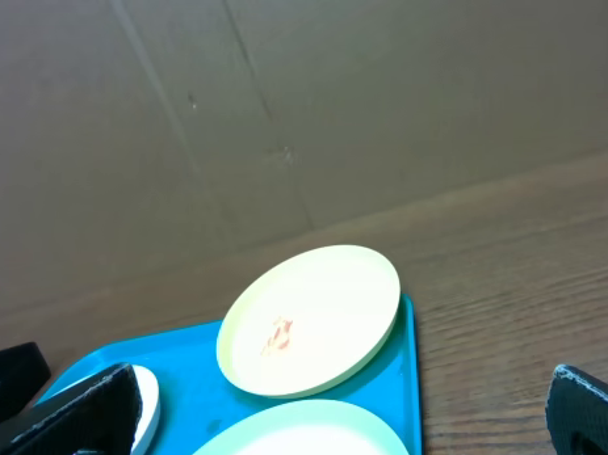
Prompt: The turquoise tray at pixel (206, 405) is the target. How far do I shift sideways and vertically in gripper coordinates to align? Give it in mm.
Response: left: 122mm, then down: 226mm

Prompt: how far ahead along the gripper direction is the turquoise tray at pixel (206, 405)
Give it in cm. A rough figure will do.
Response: around 21cm

